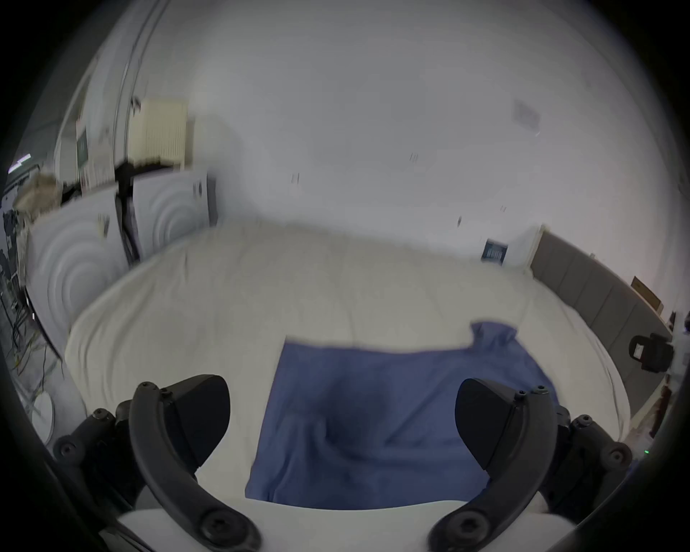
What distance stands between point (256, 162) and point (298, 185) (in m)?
0.334

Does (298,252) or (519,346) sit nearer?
(519,346)

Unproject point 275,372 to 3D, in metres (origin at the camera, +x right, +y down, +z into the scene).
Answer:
(-0.130, 0.179, 0.341)

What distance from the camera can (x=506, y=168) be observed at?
841 mm

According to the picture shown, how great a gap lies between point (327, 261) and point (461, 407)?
0.709 m

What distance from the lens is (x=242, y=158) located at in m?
1.071

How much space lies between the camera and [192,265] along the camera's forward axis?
61.0 centimetres

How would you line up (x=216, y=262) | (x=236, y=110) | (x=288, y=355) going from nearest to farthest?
(x=288, y=355) → (x=216, y=262) → (x=236, y=110)

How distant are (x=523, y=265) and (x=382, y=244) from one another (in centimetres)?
101.2

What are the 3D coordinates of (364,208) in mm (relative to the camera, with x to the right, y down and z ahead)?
(107, -391, 1118)

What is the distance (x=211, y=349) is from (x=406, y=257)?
0.826m

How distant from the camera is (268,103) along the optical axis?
2.890 ft

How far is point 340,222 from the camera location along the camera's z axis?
46.51 inches

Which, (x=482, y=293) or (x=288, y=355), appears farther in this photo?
(x=482, y=293)

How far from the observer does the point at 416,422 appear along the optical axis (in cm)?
28.1

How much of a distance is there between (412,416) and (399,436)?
0.151 feet

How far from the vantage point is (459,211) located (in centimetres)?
102.7

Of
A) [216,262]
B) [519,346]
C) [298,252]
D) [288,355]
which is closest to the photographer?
[288,355]

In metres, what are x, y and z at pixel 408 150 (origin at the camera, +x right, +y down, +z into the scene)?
(0.337, -0.676, 0.929)

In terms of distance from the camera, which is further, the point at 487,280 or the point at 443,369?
the point at 487,280

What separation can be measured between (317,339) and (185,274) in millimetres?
521

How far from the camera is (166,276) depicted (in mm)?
524

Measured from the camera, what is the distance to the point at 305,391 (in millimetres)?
319
